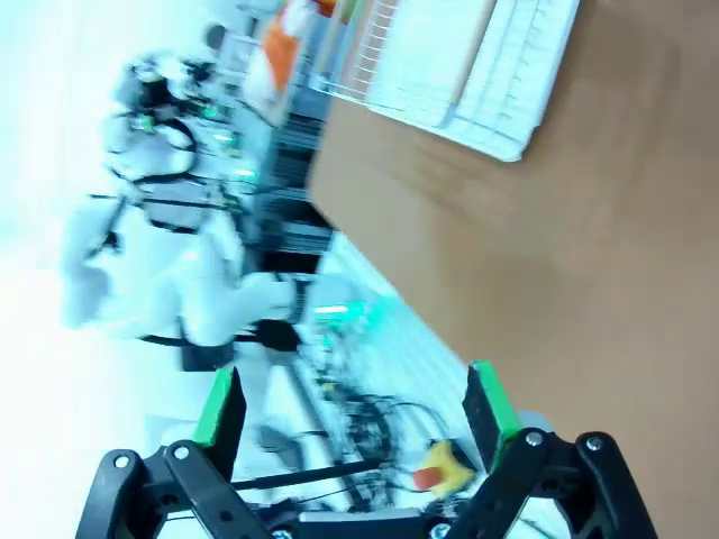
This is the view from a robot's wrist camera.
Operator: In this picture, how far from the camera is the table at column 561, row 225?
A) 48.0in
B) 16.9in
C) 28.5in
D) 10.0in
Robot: B
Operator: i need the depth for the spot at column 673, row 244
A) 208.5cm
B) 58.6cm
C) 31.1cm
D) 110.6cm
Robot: C
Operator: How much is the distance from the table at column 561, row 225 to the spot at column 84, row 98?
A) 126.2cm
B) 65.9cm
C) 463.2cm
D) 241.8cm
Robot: C
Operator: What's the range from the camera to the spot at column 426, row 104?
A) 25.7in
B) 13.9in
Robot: A
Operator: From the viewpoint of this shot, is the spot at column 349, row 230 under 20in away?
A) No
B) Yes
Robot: A
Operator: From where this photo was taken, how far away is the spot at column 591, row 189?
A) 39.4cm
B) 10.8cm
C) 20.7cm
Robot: A
